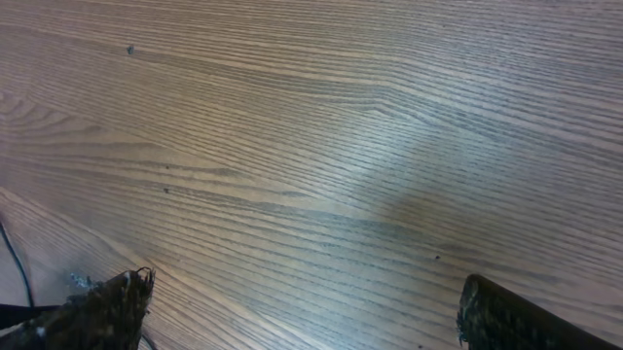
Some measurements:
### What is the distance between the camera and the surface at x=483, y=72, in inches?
About 9 in.

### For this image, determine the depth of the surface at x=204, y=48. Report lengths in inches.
About 12 in.

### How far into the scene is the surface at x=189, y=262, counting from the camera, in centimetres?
About 32 cm.

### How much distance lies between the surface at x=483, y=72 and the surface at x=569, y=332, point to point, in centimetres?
About 21 cm.

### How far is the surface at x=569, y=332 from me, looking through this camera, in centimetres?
About 6 cm.

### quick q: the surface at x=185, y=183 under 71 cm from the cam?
Yes.

